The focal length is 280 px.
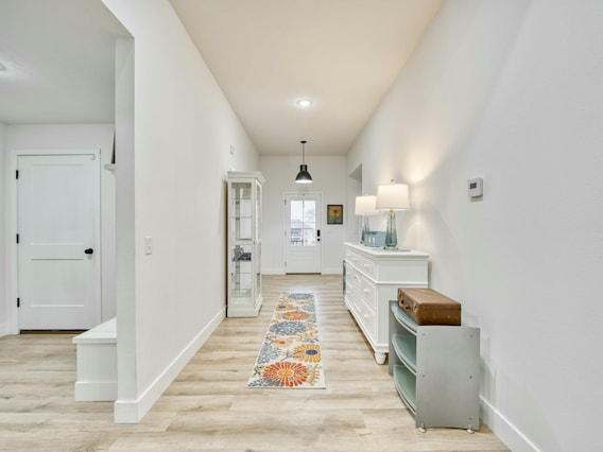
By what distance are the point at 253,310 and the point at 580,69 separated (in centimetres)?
365

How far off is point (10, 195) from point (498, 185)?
484 cm

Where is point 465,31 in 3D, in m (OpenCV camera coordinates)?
(1.12, -1.32, 1.88)

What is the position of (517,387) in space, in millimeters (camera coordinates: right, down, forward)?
(1116, 835, 1421)

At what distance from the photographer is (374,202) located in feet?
12.0

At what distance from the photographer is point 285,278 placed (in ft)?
21.3

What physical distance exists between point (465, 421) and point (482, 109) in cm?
186

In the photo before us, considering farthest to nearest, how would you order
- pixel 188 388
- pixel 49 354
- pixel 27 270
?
pixel 27 270 → pixel 49 354 → pixel 188 388

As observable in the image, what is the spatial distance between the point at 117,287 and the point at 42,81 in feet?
6.63

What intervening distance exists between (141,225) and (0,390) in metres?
1.76

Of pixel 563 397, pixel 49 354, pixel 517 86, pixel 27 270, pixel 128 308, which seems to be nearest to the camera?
pixel 563 397

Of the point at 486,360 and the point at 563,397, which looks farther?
the point at 486,360

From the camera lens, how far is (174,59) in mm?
2257

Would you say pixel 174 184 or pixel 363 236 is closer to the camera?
pixel 174 184

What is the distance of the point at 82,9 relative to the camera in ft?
4.94

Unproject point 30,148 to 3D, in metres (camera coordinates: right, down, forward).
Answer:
(-3.19, -0.92, 3.31)

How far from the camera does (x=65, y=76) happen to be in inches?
91.1

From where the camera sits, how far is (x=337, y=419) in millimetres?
1732

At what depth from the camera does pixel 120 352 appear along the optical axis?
5.67ft

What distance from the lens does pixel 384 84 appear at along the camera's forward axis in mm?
3410

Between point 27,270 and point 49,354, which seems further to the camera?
point 27,270

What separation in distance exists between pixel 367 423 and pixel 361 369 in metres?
0.66

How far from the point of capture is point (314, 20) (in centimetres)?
233
